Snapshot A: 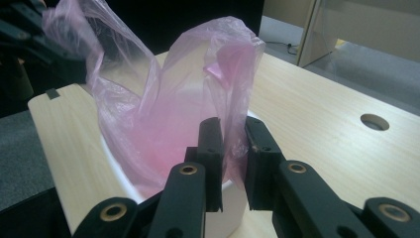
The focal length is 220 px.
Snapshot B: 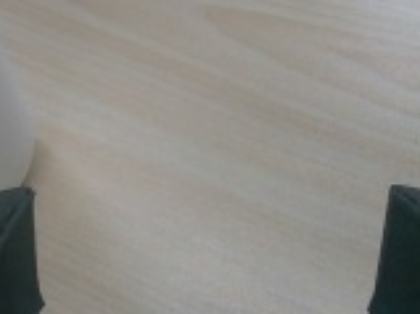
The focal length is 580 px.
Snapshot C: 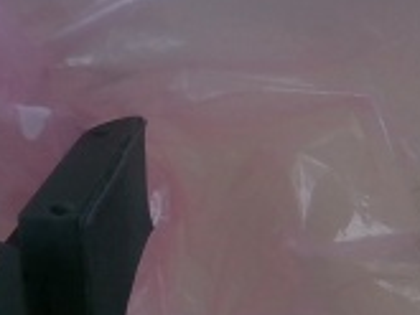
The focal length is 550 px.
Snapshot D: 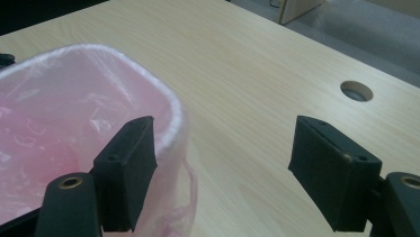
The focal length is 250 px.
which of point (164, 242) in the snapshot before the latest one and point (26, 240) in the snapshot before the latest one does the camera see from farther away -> point (164, 242) in the snapshot before the latest one
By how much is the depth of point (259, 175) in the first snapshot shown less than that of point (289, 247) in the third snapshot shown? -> 15.0cm
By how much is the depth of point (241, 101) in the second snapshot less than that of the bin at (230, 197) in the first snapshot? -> 3.5cm
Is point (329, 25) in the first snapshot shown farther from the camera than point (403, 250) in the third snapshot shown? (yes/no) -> yes
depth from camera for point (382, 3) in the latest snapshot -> 136.7cm
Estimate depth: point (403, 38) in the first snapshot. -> 128.7cm
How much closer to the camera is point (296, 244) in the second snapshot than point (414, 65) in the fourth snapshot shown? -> 147.7cm
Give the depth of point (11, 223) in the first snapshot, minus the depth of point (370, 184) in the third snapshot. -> 15.6cm
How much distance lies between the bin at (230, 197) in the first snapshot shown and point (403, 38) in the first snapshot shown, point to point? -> 167.0cm
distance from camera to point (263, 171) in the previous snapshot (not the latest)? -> 22.8cm
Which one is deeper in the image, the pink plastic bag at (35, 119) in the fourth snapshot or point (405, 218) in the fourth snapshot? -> the pink plastic bag at (35, 119) in the fourth snapshot
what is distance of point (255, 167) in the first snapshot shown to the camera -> 7.7cm
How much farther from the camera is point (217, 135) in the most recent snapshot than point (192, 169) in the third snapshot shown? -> 10.3cm
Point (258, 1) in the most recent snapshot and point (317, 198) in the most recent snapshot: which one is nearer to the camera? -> point (317, 198) in the most recent snapshot
